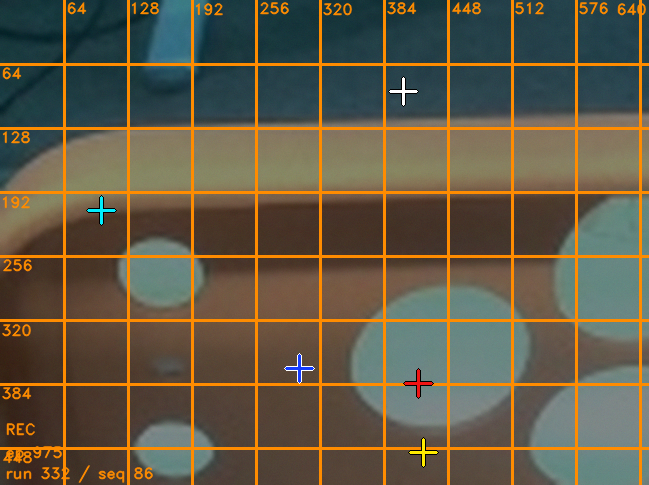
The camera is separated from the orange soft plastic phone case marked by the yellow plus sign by 9.6 centimetres.
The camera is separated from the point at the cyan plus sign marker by 8.1 centimetres.
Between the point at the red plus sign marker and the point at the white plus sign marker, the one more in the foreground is the point at the red plus sign marker.
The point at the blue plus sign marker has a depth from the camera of 9.2 centimetres.
